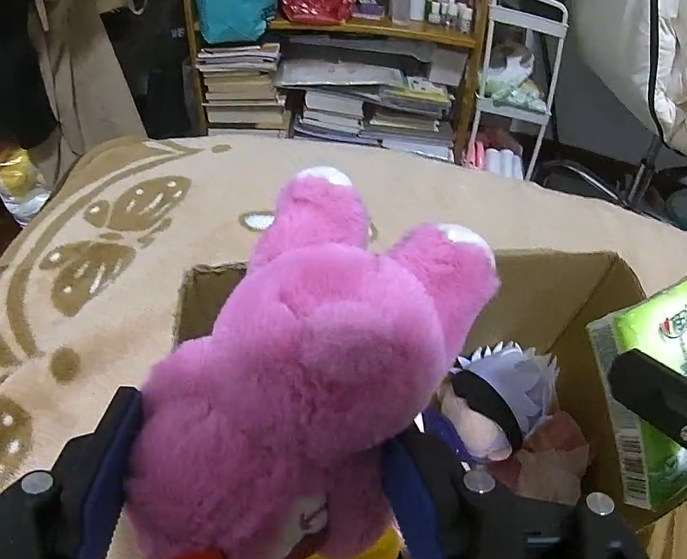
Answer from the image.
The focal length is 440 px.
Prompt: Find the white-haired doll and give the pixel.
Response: (497, 395)

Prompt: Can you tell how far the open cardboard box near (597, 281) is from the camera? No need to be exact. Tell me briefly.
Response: Roughly 24 cm.

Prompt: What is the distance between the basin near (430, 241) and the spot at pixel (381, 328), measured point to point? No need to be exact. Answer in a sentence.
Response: I'd need a view that shows the basin, and this one doesn't.

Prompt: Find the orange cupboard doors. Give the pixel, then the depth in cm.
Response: I can't see the orange cupboard doors here.

